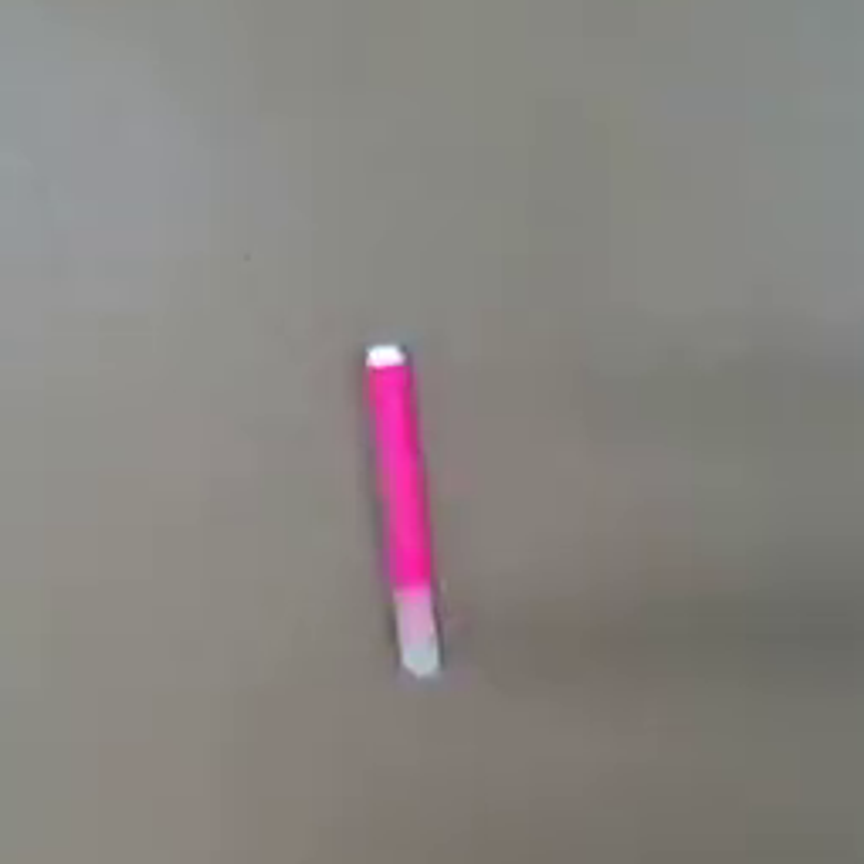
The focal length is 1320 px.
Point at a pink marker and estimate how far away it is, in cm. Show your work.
Location: (401, 465)
Opposite edges: (386, 345), (422, 676)
Size in pixels = √((422 - 386)² + (676 - 345)²) = 333 px
Actual size ≈ 13.5 cm
Depth = focal length × actual size / size in pixels = 1320 × 13.5 / 333 = 53.5 cm
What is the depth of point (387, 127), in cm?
49.8
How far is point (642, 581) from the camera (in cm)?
53.9
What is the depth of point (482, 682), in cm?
55.2
